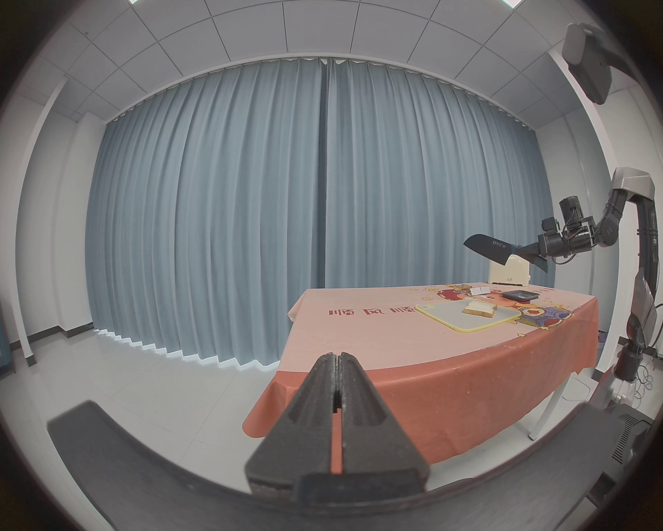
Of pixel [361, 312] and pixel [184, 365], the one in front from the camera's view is pixel [361, 312].
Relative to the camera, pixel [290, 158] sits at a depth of 3.9ft.
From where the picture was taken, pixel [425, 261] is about 4.3ft away.
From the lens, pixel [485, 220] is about 4.3ft away.
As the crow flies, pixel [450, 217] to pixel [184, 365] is 8.3ft.
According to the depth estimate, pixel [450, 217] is 4.2ft from the camera.
